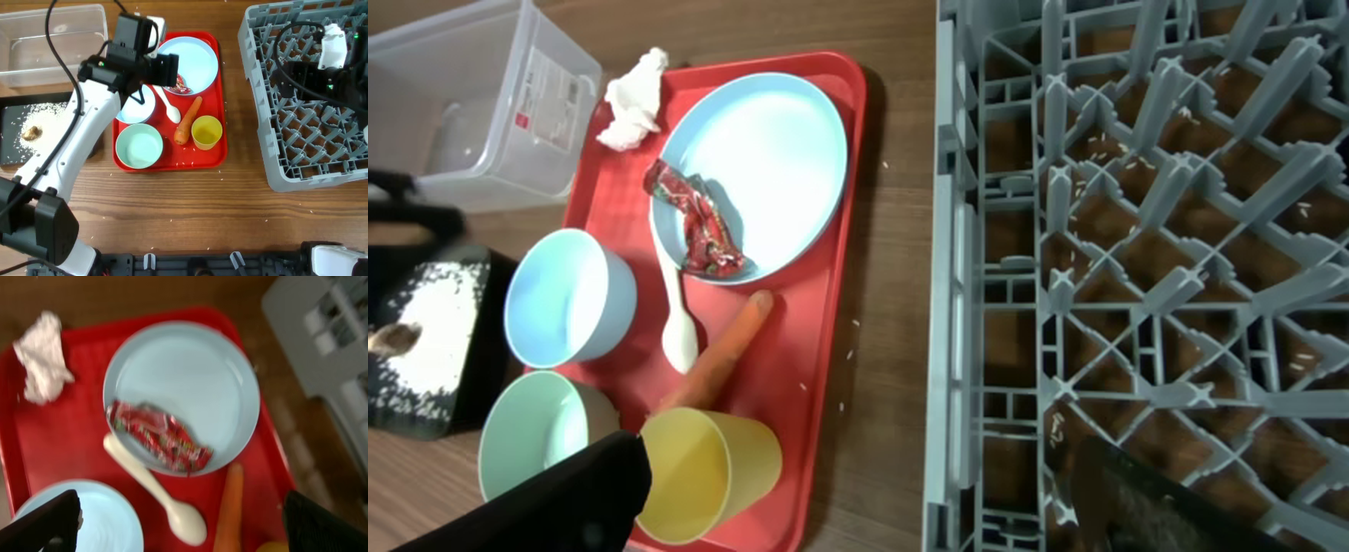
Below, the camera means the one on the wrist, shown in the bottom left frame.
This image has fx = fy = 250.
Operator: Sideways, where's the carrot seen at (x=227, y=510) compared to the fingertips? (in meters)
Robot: 0.049 m right
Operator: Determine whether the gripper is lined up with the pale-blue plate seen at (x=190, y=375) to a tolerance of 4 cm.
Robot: yep
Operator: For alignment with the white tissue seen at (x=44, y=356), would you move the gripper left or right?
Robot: left
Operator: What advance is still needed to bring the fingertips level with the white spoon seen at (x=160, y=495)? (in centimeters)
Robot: 13.7 cm
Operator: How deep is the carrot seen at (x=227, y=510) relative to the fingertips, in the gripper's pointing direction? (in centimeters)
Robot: 12.7 cm
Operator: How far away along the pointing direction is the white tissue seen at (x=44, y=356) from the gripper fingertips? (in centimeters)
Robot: 20.4 cm
